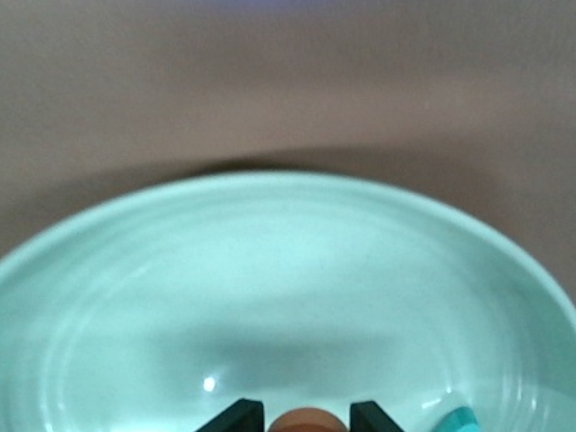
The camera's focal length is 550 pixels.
### Distance to the teal letter at pixel 459,428 exceeds distance to the point at 542,40 by how much? (in inches) No need to be exact. Number only.
2

### Depth reading at the point at 334,190? (in inches) No need to be exact. Number only.
5

### is the camera less than 7.7 inches away from the point at 471,28
Write 1 for yes and 0 for no.
1

### what depth is the point at 33,275 at
(in inches) No need to be exact. Number only.
6

